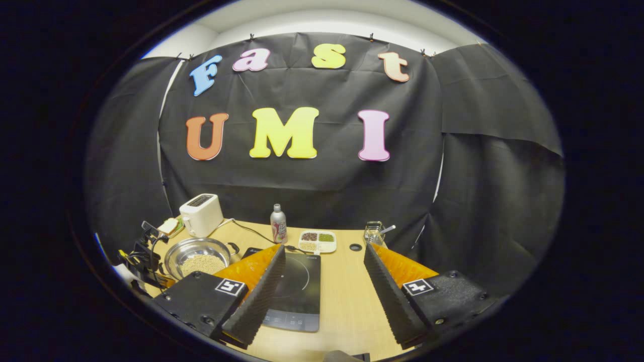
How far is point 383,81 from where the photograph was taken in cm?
67.5

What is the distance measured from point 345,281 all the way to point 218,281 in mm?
482

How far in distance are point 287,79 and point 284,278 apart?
39.84 inches

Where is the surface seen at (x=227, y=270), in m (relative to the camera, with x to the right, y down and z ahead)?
(-0.067, 0.068, 0.083)

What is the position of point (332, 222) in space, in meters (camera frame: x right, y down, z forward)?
(0.053, 0.234, 0.855)

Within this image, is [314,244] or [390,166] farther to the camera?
[390,166]

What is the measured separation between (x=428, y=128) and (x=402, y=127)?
0.546 ft

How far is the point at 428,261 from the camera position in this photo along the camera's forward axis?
686 mm

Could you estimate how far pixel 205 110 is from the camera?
2.254 feet

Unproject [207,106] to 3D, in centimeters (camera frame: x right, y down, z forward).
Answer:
(-70.8, -54.3, 68.2)

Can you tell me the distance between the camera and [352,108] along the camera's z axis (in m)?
0.72

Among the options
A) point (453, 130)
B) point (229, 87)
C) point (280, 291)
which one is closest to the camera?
point (280, 291)

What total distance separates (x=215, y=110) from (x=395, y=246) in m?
1.45

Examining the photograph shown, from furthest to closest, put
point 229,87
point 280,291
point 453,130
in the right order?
point 229,87 → point 453,130 → point 280,291

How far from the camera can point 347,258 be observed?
54.4cm

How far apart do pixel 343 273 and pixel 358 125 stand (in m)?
0.73

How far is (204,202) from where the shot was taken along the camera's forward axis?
599 mm

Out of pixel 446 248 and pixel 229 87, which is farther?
pixel 229 87

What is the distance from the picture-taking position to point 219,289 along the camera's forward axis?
5.3 cm

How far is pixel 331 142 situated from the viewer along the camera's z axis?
0.76m

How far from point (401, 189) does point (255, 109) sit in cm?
91.5

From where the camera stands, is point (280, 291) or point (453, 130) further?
point (453, 130)

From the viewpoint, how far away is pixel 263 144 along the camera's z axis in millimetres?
757
